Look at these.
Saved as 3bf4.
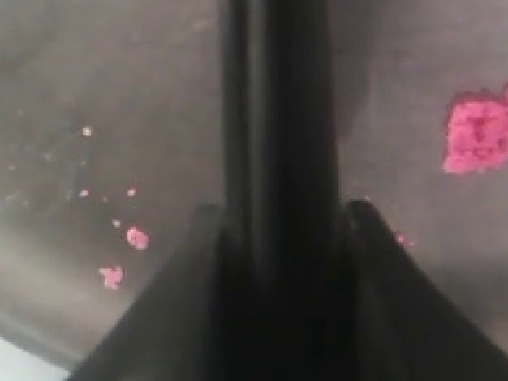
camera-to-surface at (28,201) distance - 5.9in
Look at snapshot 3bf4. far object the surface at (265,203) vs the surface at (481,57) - the surface at (481,57)
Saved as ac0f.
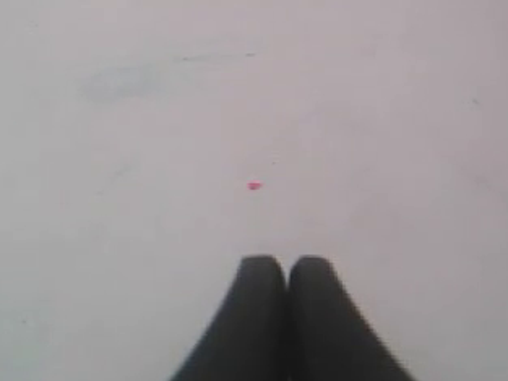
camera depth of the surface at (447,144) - 16.8in
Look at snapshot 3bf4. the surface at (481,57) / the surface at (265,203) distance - 2.0in
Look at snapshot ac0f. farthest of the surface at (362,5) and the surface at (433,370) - the surface at (362,5)
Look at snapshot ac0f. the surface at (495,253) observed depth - 14.4in
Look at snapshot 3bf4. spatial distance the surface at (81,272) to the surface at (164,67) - 1.7in
